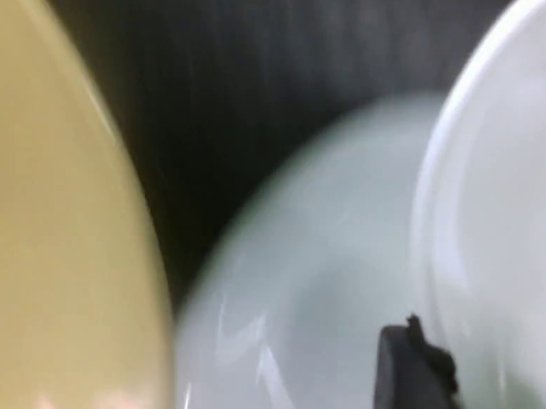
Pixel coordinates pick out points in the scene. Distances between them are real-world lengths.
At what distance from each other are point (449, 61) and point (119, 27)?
0.093m

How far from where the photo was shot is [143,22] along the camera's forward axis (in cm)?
18.1

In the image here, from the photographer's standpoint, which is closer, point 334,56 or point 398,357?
point 398,357

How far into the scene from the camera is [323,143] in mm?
186

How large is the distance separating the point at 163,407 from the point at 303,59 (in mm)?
113

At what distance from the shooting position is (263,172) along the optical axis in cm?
18.8

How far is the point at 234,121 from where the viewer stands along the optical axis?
0.611 ft

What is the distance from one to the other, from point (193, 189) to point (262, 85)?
3.6cm

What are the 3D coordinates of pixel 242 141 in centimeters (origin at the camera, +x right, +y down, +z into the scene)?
(-0.9, -1.8, 18.7)

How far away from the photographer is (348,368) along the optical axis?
0.596ft

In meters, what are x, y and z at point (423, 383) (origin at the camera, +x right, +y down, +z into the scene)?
(0.022, 0.026, 0.093)

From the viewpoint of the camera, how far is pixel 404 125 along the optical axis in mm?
184

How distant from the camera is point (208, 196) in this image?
0.618 ft

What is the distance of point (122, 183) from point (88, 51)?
0.039m

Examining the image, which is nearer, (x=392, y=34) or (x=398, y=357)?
(x=398, y=357)

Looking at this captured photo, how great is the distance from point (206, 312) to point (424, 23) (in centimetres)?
10.4

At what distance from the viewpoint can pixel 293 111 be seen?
18.6cm

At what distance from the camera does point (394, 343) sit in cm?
10.3

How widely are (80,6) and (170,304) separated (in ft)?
0.294

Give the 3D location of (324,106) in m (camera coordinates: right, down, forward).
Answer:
(0.015, -0.028, 0.185)
